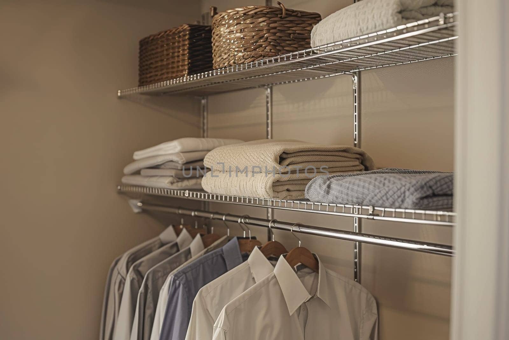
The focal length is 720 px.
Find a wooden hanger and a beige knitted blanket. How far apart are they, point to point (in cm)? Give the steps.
Wooden hanger: at (302, 256), depth ≈ 200.0 cm
Beige knitted blanket: at (278, 166), depth ≈ 182.7 cm
Gap across the image ≈ 25.8 cm
Depth gap = 200.0 - 182.7 = 17.3 cm
Distance = sqrt(gap across the image^2 + depth gap^2) = sqrt(25.8^2 + 17.3^2) = 31.1 cm
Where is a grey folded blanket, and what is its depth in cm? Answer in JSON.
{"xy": [385, 189], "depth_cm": 159.6}
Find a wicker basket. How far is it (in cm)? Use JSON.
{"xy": [174, 53], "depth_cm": 232.8}
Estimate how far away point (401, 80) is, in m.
1.99
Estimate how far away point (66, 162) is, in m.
2.41
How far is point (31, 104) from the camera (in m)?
2.33
